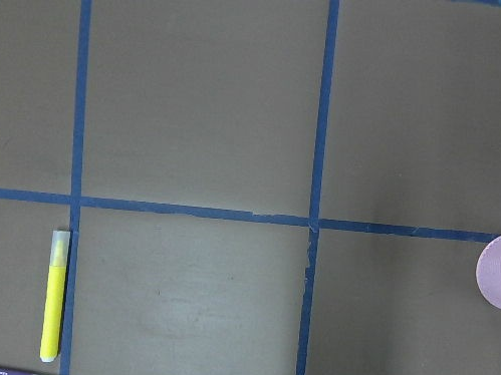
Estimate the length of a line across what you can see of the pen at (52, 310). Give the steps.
True span: about 13.2 cm
Edges: (47, 361), (62, 231)
Span in the image = sqrt((62 - 47)^2 + (361 - 231)^2) = 131 px
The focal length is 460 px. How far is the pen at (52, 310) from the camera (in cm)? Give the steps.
Distance = focal length * true span / span in the image = 460 * 13.2 / 131 = 46.4 cm
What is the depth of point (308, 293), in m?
0.48
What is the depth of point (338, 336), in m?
0.48
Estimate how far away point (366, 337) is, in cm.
48.6
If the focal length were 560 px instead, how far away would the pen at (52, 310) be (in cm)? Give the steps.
Distance = focal length * true span / span in the image = 560 * 13.2 / 131 = 56.4 cm
